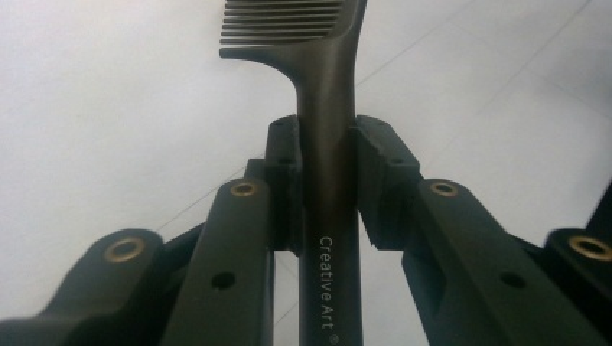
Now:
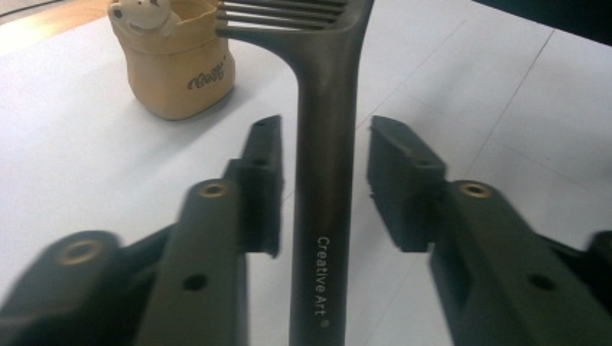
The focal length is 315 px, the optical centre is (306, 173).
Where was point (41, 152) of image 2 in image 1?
[155, 37]
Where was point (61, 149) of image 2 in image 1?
[170, 36]
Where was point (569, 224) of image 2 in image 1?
[580, 139]
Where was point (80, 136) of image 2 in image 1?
[183, 28]
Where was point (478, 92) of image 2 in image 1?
[521, 30]
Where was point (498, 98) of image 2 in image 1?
[539, 37]
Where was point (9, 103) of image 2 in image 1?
out of view
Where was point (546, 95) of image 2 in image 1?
[586, 38]
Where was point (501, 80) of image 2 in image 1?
[545, 21]
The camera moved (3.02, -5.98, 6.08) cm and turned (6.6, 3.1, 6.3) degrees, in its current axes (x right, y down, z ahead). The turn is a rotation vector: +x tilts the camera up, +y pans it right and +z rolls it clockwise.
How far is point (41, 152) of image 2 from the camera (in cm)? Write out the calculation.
Same point in image 1: (155, 37)
Lens distortion: small
Corrected for the turn = (155, 37) rotated by (-6.6, -3.1, -6.3) degrees = (128, 93)
Disparity in x = 128 − 41 = 87 px
Pixels from centre = 128 − 306 = -178 px
Depth = (focal length × move right − pixels from centre × move ahead) / disparity = (315 × 3.02 − (-178) × 6.08) / 87 = (951.3 − (-1082.24)) / 87 = 2033.54 / 87 = 23.4 cm
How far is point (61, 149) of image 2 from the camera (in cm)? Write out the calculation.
Same point in image 1: (170, 36)
Lens distortion: small
Corrected for the turn = (170, 36) rotated by (-6.6, -3.1, -6.3) degrees = (143, 90)
Disparity in x = 143 − 61 = 82 px
Pixels from centre = 143 − 306 = -163 px
Depth = (focal length × move right − pixels from centre × move ahead) / disparity = (315 × 3.02 − (-163) × 6.08) / 82 = (951.3 − (-991.04)) / 82 = 1942.34 / 82 = 23.7 cm
